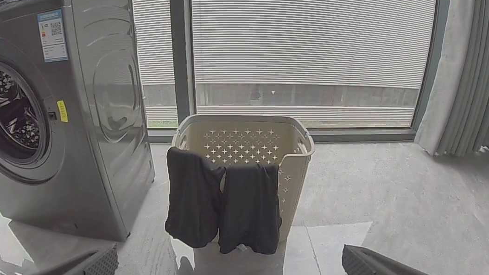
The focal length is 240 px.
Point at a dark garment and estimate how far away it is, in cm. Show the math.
Pixel: (193, 212)
Endpoints: (169, 196), (220, 201)
Span in the image = √((220 - 169)² + (201 - 196)²) = 51 px
Physical span ≈ 13.5 cm
Depth = focal length × physical span / span in the image = 240 × 13.5 / 51 = 63.5 cm
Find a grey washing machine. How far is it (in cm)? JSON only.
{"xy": [35, 46], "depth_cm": 44.4}
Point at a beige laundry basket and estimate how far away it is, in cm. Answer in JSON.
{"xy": [227, 140], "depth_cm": 83.6}
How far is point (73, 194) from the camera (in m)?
0.628
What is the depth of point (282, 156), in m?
0.831
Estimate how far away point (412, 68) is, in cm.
122.9
